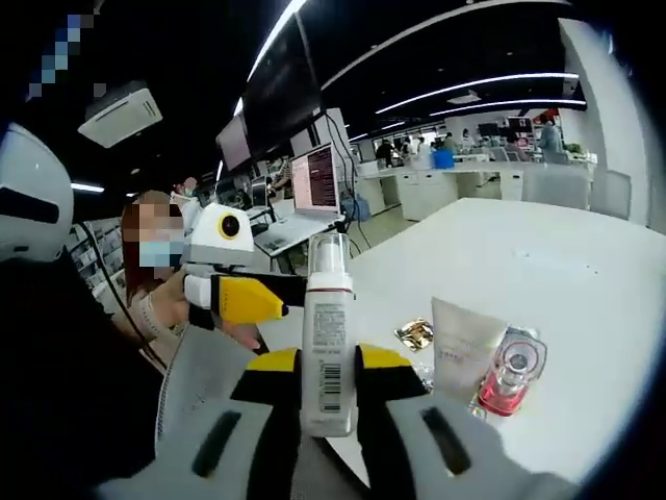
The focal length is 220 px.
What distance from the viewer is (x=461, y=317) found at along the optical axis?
12.0cm

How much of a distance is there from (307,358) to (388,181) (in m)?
4.060

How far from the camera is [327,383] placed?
93mm

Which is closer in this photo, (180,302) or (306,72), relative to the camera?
(180,302)

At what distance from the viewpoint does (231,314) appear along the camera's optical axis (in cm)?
13.2

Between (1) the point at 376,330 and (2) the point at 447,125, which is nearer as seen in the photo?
(1) the point at 376,330

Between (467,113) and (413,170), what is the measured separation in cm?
364.1

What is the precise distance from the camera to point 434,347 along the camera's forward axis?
148mm

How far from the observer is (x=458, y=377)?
128mm

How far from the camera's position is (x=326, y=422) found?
85mm

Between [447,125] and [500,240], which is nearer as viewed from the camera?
[500,240]

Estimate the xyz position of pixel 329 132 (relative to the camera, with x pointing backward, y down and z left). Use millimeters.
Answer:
(-4253, -2524, 38)

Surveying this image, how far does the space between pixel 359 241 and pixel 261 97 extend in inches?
95.16

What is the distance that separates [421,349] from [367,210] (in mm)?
3560

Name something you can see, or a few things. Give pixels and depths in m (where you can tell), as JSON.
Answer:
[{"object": "white pump bottle", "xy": [329, 313], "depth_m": 0.108}, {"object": "gold sachet", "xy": [414, 333], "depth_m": 0.337}, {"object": "white tube", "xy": [463, 342], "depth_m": 0.121}, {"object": "red-pump bottle", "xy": [510, 369]}]

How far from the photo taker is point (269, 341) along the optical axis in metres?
0.423

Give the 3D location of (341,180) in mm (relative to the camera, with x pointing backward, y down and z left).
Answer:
(-4130, -1350, -209)

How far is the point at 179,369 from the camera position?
17.9 centimetres
